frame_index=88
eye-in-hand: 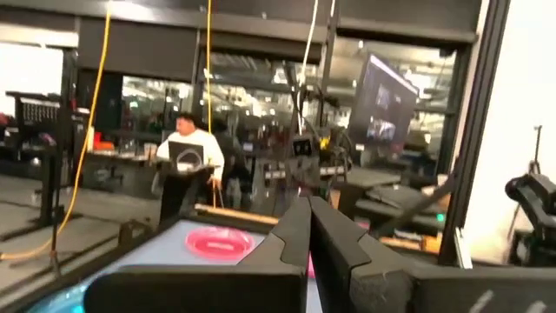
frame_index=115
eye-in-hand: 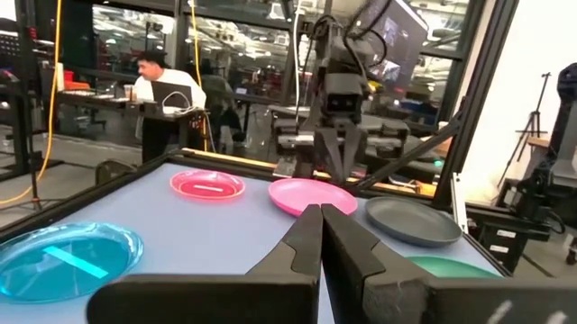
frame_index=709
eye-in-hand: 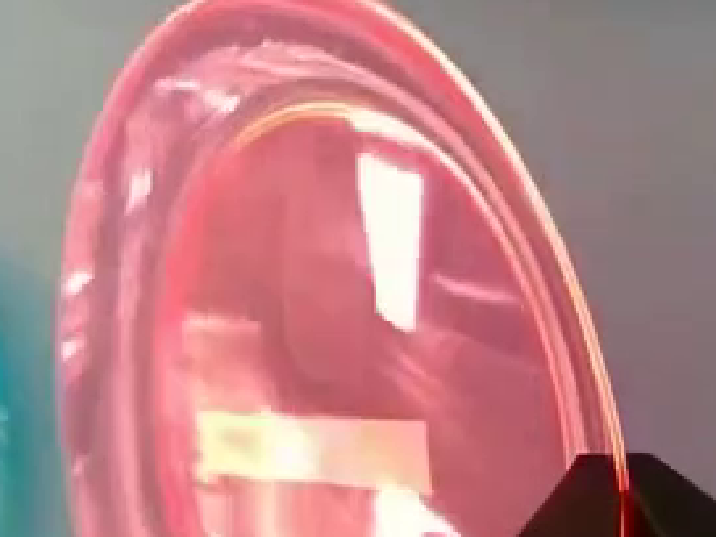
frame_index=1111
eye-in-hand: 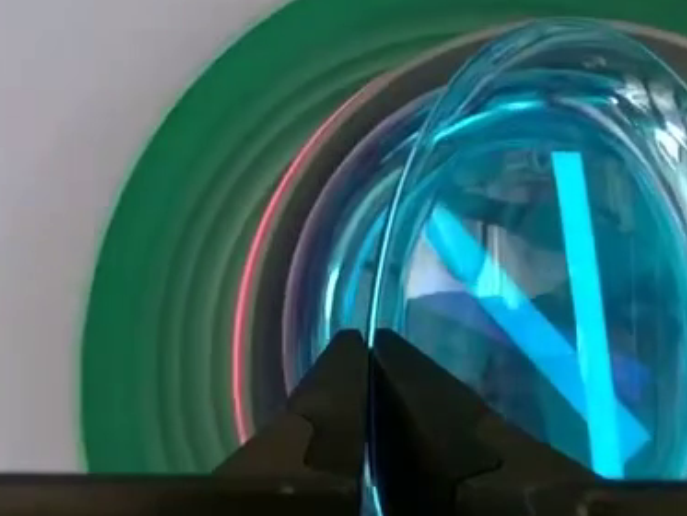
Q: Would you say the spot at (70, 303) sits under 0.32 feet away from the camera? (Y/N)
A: N
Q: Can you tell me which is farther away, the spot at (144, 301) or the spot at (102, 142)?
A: the spot at (102, 142)
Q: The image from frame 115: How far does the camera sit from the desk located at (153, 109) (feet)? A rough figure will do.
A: 6 feet
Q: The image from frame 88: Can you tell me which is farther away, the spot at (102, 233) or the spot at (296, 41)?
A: the spot at (296, 41)
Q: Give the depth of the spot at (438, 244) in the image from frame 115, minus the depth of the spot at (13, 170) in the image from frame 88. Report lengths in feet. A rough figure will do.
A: -9 feet
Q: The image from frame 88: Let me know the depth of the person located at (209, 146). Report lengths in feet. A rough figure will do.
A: 8 feet
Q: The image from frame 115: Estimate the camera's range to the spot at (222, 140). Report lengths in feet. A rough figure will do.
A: 11 feet
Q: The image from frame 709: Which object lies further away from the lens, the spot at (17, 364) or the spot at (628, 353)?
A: the spot at (17, 364)
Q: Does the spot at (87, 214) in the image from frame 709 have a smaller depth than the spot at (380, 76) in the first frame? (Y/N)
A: Y
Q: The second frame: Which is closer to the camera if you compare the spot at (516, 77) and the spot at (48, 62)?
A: the spot at (48, 62)
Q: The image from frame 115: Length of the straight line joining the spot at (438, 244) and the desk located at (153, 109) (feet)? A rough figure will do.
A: 6 feet
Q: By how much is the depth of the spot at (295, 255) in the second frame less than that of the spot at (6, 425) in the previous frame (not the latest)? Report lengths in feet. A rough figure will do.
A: 1 foot
